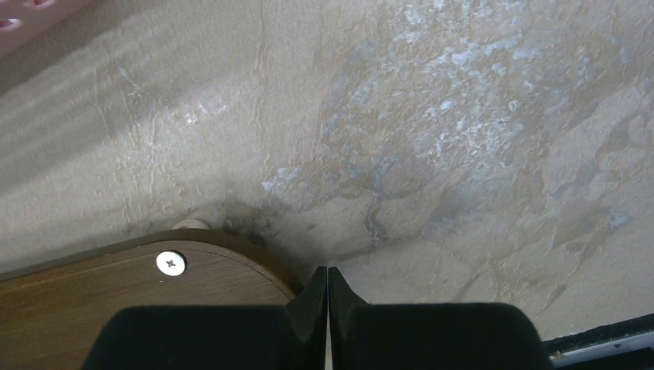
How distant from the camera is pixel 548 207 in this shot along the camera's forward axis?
14.8 cm

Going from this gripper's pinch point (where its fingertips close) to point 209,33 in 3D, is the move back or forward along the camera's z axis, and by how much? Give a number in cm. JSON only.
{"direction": "back", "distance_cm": 2.0}

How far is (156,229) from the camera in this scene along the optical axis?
0.520ft

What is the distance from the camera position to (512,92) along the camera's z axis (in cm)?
13.1

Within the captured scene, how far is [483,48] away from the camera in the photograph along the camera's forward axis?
12.5 cm

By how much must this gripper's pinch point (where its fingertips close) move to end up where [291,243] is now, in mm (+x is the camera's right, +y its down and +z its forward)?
(-17, -10, 13)

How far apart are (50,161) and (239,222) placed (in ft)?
0.287

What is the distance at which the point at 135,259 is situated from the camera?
5.40 inches

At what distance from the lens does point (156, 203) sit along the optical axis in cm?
15.4

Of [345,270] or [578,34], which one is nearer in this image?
[578,34]

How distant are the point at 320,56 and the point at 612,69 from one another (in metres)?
0.112

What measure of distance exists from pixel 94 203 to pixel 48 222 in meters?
0.027

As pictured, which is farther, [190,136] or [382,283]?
[382,283]

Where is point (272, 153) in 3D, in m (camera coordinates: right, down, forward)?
(-0.026, -0.015, 0.143)

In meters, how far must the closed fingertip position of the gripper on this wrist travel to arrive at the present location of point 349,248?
0.018

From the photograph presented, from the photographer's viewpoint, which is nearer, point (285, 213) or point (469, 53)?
point (469, 53)

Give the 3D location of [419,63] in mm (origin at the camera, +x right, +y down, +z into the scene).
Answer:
(33, -48, 128)

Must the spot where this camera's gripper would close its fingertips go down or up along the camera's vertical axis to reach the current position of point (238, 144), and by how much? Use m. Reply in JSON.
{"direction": "up", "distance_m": 0.055}

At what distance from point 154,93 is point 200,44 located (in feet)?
0.094

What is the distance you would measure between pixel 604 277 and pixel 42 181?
269mm

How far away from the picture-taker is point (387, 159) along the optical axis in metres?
0.142

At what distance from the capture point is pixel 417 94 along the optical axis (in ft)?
0.433

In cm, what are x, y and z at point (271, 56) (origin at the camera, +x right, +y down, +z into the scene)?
(-2.4, -5.1, 12.9)

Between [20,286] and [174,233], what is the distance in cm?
8.5

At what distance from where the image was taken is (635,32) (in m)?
0.121
